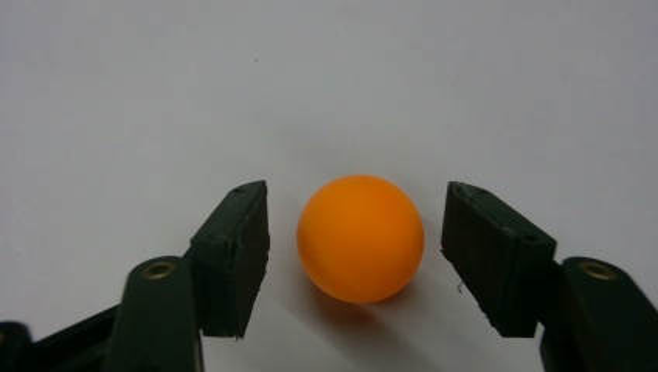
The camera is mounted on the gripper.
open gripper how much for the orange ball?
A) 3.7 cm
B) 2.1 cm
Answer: A
